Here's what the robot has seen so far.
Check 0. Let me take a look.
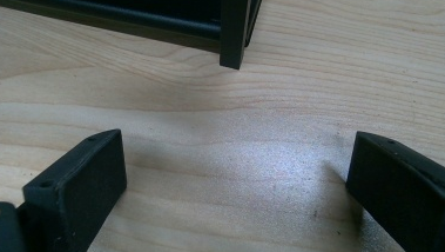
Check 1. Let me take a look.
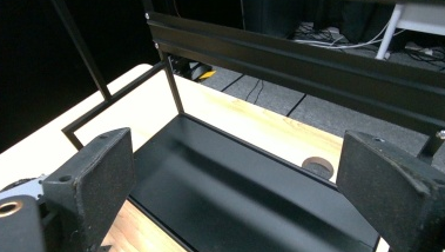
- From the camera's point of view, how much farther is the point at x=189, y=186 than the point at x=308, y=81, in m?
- by 0.106 meters
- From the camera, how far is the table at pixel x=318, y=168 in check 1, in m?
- I'd estimate 0.390 meters.
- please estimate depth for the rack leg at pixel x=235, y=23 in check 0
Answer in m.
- 0.123 meters, roughly.
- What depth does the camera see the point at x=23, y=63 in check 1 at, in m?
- Close to 1.093 meters.
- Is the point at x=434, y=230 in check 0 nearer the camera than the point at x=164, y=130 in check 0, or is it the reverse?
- The nearer one is the point at x=434, y=230 in check 0.
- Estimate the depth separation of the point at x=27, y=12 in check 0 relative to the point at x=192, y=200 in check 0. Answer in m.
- 0.047 meters farther.
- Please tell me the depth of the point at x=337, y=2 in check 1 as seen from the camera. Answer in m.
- Somewhere near 2.084 meters.
